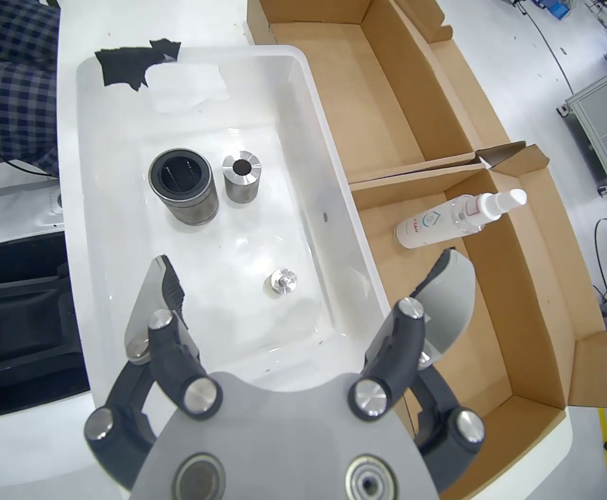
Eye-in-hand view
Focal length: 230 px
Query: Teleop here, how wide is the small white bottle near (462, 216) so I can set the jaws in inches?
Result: approx. 1.5 inches
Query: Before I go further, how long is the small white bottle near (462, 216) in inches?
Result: approx. 5.5 inches
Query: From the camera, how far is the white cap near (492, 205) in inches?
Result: approx. 7.3 inches
